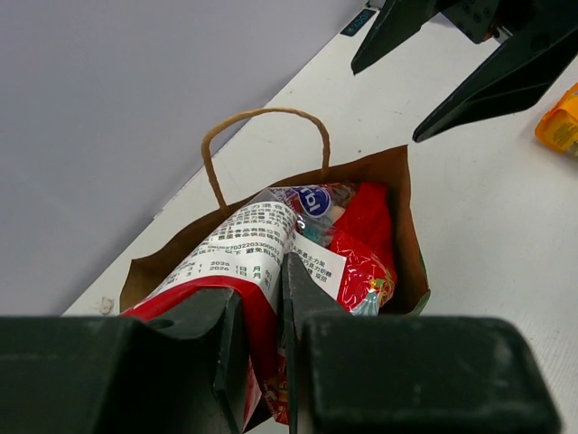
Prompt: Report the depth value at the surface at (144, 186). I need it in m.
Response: 0.571 m

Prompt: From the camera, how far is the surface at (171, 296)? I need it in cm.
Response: 10.3 cm

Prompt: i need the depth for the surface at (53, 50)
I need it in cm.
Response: 37.9 cm

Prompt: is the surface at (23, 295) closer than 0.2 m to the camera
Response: No

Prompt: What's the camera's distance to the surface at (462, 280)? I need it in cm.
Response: 46.8 cm

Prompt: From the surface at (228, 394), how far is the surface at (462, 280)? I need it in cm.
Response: 46.4 cm

